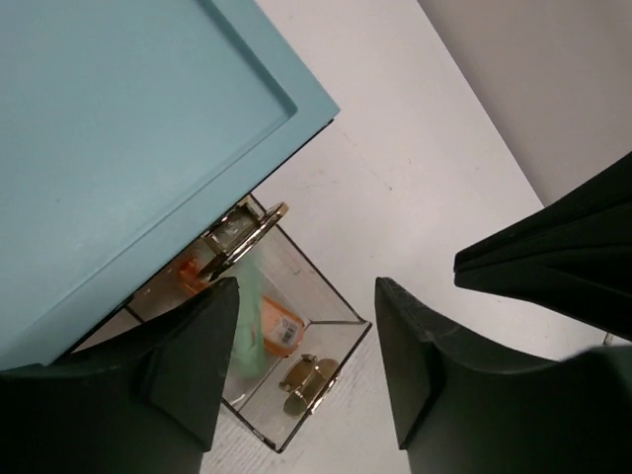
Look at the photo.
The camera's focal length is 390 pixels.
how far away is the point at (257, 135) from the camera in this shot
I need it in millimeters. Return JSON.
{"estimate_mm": 107}
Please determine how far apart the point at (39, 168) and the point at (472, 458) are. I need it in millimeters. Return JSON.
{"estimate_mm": 99}
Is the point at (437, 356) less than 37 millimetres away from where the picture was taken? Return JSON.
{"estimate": false}
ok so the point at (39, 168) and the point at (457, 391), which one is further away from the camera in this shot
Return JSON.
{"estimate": "point at (39, 168)"}
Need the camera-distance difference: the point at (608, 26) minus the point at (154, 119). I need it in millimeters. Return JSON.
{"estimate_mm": 220}
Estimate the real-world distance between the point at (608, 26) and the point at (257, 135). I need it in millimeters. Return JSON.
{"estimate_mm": 360}
